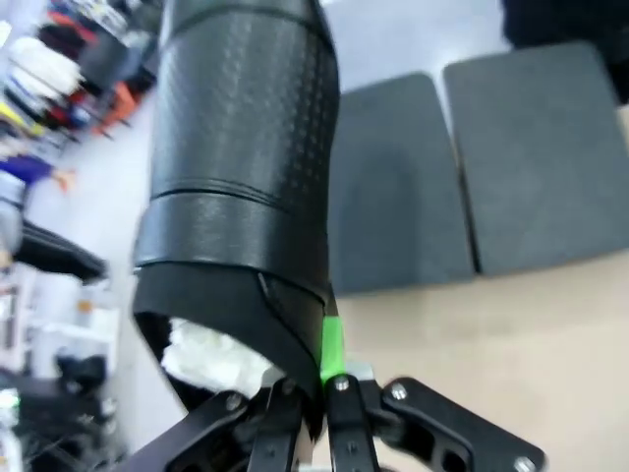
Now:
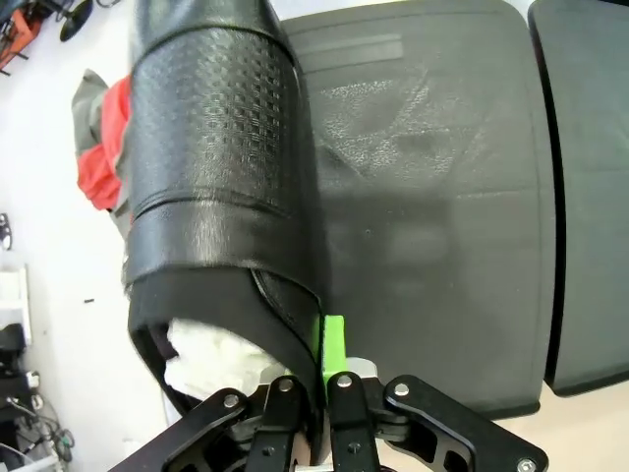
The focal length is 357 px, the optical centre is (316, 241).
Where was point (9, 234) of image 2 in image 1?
[108, 277]
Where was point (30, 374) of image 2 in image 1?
[110, 400]
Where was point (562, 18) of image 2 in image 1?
[453, 74]
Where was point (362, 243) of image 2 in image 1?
[362, 190]
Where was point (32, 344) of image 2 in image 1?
[116, 375]
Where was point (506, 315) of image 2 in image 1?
[436, 220]
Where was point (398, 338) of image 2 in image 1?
[382, 236]
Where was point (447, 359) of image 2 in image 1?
[408, 247]
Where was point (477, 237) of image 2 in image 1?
[414, 181]
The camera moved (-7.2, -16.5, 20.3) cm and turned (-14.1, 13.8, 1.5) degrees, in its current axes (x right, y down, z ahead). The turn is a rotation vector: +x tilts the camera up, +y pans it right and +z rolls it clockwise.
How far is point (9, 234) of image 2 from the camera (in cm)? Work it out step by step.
Same point in image 1: (108, 277)
Lens distortion: too large to triangulate
Depth by eye ~ 177.6 cm
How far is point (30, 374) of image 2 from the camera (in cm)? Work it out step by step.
Same point in image 1: (110, 400)
Lens distortion: too large to triangulate
Depth by eye ~ 160.1 cm
